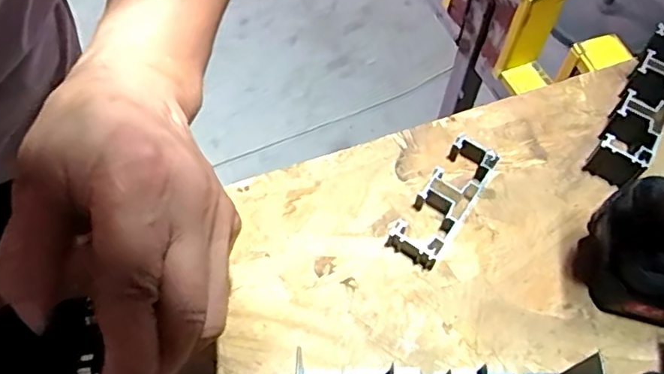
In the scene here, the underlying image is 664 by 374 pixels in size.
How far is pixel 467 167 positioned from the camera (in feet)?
1.207

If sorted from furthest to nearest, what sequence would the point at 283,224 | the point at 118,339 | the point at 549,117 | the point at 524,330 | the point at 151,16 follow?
the point at 549,117 > the point at 283,224 > the point at 524,330 > the point at 151,16 > the point at 118,339

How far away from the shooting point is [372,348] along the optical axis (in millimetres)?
306

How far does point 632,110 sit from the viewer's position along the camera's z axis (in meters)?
0.362

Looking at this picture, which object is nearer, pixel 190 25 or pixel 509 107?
pixel 190 25

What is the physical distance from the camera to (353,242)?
0.339 meters

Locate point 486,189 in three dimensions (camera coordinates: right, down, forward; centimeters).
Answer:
(10.3, 0.2, 36.2)

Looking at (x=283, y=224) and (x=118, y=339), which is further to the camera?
(x=283, y=224)

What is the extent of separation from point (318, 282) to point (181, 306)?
0.418ft

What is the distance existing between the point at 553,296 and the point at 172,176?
9.16 inches

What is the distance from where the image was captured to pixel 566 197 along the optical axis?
35.8 centimetres

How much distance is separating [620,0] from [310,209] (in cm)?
187.8

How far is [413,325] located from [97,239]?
18.1cm

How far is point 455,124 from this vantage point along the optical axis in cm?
38.6

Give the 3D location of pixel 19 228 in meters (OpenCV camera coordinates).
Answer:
(-0.110, 0.015, 0.202)

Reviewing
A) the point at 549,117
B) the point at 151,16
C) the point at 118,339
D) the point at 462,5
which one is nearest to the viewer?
the point at 118,339

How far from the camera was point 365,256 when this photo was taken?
336 millimetres

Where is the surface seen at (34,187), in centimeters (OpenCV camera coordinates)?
(-11.0, 0.0, 20.9)

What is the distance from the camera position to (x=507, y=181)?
36.5cm

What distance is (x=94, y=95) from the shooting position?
0.751 feet

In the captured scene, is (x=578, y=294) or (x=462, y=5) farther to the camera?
(x=462, y=5)

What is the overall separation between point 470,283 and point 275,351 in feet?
0.393

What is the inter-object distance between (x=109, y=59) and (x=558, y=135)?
0.291 metres
